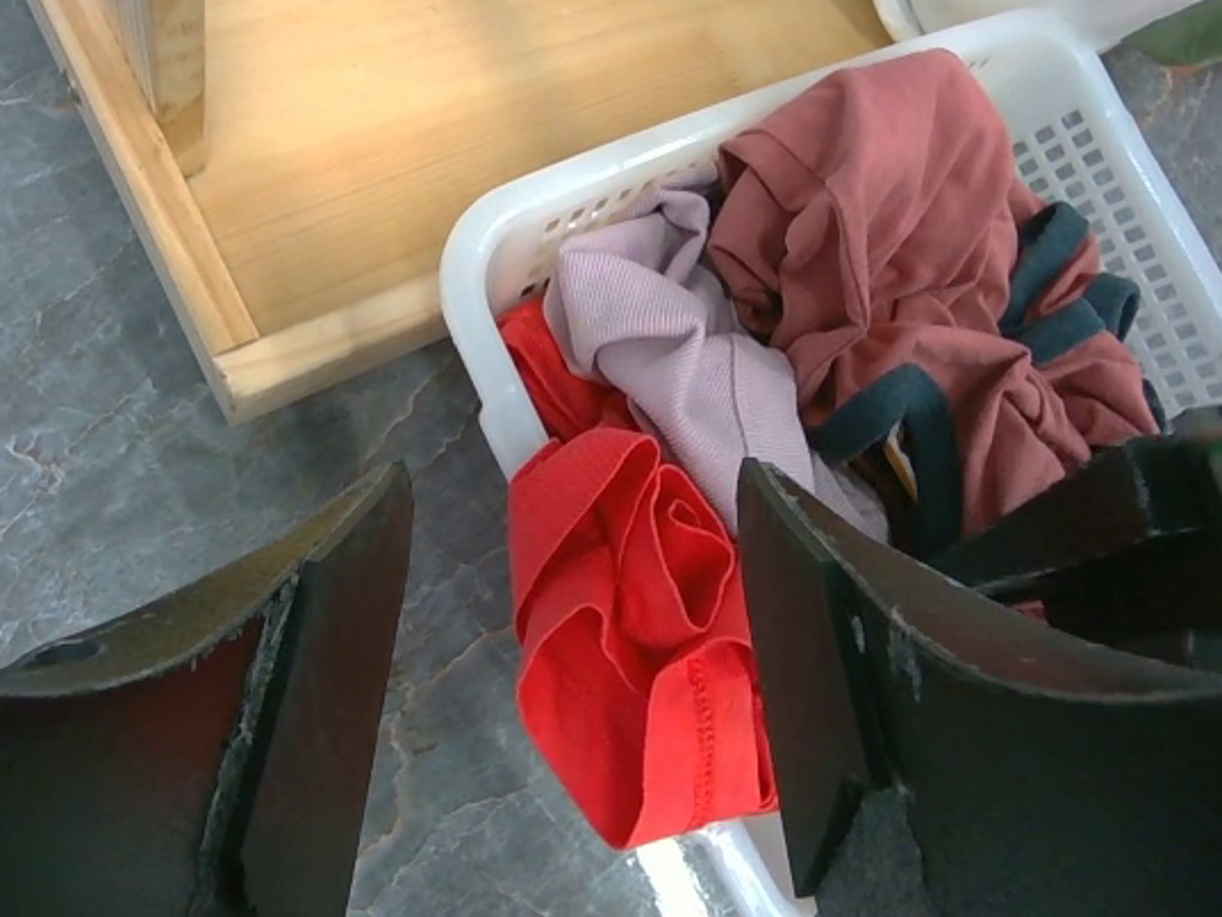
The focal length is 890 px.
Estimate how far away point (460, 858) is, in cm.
33.0
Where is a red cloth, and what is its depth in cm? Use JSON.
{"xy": [638, 676], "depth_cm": 23.2}
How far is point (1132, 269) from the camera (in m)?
0.428
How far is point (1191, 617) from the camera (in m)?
0.179
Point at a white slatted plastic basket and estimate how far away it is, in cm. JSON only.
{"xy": [1082, 153], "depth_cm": 42.5}
